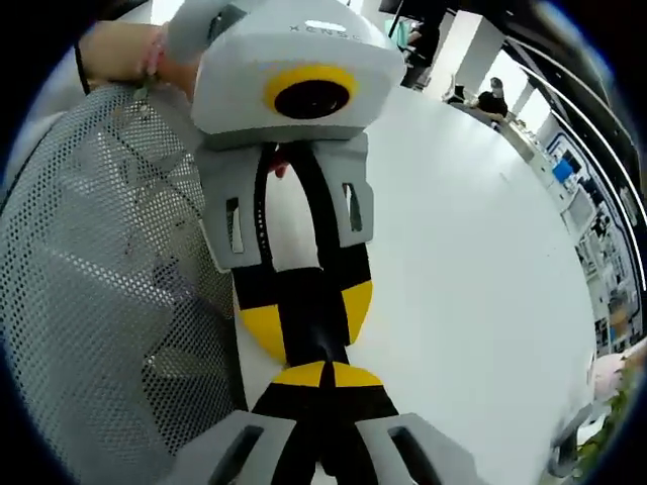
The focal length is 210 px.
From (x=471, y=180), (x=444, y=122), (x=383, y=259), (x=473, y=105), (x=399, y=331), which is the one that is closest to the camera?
(x=399, y=331)

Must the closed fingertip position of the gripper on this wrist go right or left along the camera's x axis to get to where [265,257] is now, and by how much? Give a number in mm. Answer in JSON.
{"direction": "left", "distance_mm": 41}

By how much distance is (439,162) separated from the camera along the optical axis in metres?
0.294

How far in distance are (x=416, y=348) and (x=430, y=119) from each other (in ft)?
1.714

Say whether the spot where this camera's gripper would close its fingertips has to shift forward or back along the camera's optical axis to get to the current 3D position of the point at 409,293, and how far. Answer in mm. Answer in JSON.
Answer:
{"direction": "forward", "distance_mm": 47}

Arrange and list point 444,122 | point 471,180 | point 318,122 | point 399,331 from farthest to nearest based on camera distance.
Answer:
1. point 444,122
2. point 471,180
3. point 399,331
4. point 318,122

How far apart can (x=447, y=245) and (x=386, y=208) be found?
8.1 cm

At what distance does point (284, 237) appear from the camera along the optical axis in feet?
0.571

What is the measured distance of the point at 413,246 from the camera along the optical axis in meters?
0.199

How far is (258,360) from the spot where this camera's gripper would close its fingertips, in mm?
59

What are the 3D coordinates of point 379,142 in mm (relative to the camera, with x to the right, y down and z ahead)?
(81, -174, 277)

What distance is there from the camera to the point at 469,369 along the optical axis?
15.0 cm

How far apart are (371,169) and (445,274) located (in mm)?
150

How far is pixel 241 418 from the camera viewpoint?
50 millimetres

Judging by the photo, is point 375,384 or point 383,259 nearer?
point 375,384

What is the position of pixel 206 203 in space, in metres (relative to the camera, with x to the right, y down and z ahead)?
(-0.055, -0.026, 0.085)

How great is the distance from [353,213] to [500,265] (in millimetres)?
249

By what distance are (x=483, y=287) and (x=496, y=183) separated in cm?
30.8

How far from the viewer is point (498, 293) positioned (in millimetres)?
197

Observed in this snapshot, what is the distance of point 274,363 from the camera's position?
13.0 cm

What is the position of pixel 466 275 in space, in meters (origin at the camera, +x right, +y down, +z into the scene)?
(0.155, 0.018, 0.197)

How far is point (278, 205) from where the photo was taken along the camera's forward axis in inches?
7.38

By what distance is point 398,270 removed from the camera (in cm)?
18.3

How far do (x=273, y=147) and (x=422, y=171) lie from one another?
250 millimetres

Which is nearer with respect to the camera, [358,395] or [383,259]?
[358,395]

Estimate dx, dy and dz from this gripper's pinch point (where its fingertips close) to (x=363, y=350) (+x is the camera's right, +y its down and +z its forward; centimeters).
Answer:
(1.7, 1.2, 1.9)
